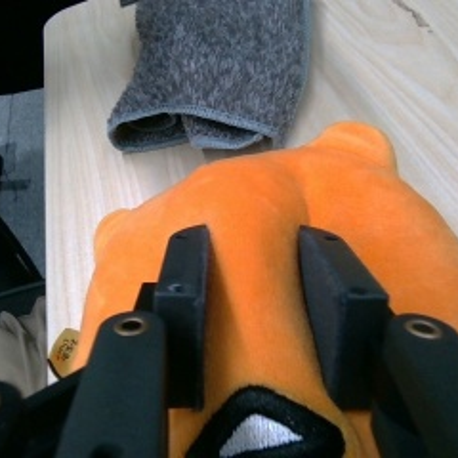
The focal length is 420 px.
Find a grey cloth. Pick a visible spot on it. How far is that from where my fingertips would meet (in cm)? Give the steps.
Where the fingertips would meet: pixel (244, 253), depth ≈ 11.2 cm
Grey cloth: pixel (218, 58), depth ≈ 22.3 cm
Forward = object depth − fingertip depth = 22.3 − 11.2 = 11.1 cm
Right of the fingertips ≈ -0.5 cm
Down from the fingertips ≈ -9.8 cm
Total distance = √(forward² + right² + down²) = √(11.1² + (-0.5)² + (-9.8)²) = 14.8 cm
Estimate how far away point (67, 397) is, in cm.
6.6
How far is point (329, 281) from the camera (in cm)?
7.9
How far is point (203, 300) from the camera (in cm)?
7.3
